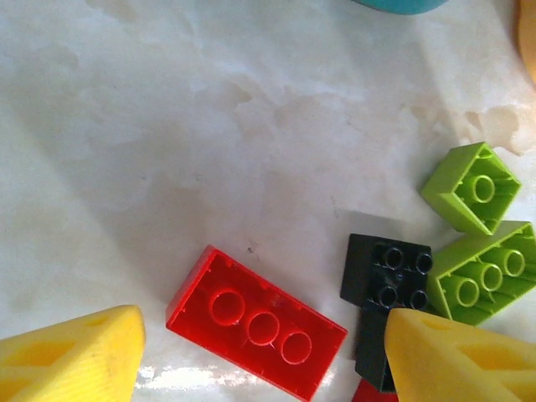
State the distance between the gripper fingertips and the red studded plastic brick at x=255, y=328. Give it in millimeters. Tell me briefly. The distance separating the red studded plastic brick at x=255, y=328 from the fingertips is 37 mm.
